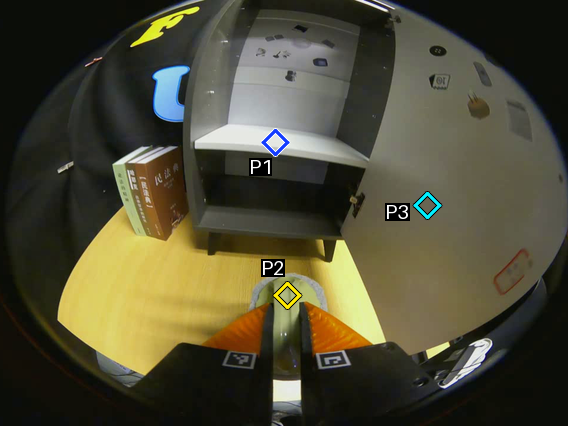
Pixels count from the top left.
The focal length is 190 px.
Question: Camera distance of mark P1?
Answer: 34.5 cm

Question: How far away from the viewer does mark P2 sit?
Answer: 13.7 cm

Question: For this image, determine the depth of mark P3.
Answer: 20.2 cm

